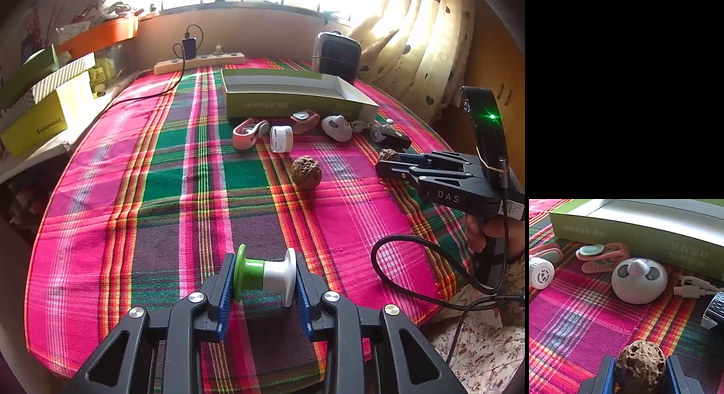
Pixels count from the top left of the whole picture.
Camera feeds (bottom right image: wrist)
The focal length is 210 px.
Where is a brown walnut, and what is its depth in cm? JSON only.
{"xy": [640, 368], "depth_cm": 10.3}
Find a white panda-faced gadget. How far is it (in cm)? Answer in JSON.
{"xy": [640, 281], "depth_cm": 16.0}
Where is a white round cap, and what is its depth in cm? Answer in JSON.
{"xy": [538, 273], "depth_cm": 16.8}
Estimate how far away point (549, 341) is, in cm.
14.5
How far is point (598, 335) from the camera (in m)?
0.148
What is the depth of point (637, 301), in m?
0.162
